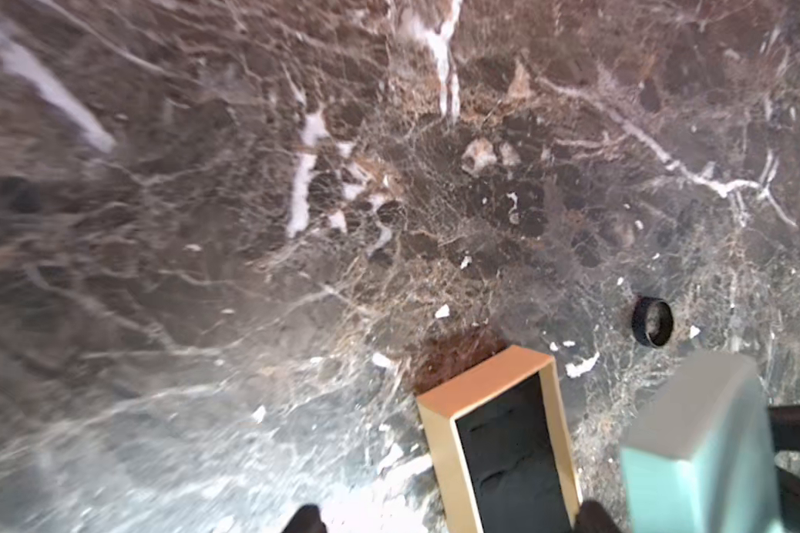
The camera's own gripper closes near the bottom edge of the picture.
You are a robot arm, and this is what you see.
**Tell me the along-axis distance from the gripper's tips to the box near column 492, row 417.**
0.081 m

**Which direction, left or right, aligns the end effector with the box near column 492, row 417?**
right

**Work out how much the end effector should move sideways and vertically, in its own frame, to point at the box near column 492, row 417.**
right 0.017 m, down 0.055 m

